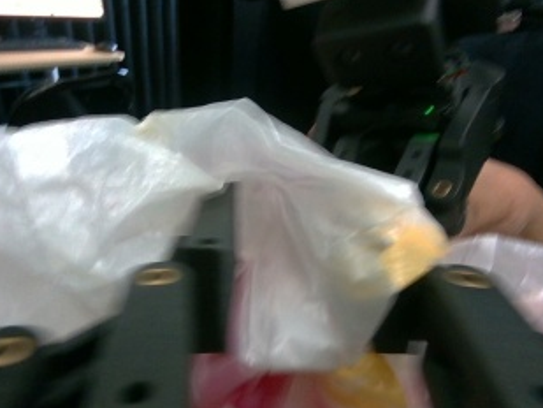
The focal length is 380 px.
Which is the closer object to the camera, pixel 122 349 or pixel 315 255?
pixel 122 349

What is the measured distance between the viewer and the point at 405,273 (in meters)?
0.082

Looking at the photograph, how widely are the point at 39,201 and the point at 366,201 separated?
10.7cm

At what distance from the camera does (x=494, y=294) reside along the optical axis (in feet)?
0.235

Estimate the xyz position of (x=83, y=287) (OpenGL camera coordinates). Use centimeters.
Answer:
(-5.6, -2.5, -11.1)

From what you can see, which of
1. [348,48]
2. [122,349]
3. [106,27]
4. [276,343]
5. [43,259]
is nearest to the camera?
[122,349]

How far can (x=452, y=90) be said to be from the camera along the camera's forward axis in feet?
0.524

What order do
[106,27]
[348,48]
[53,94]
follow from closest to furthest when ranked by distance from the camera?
[348,48], [53,94], [106,27]

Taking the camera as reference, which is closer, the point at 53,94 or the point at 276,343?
the point at 276,343

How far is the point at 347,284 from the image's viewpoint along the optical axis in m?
0.085

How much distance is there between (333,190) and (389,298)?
0.029 meters

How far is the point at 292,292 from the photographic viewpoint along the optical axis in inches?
3.66

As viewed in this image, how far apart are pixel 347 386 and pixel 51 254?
0.307 ft

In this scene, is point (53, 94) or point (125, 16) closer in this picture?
point (53, 94)

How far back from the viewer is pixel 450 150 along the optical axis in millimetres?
140

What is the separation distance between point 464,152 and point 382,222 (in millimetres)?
70

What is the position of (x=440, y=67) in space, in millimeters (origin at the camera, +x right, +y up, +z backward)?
(68, 55, -158)

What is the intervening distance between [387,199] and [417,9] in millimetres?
88

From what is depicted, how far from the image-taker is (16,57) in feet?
3.822

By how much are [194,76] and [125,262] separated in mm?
1799

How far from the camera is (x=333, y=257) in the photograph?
9.0 centimetres

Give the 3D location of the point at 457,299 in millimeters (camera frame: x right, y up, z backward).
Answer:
(33, -17, -70)

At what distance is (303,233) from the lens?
0.098 meters
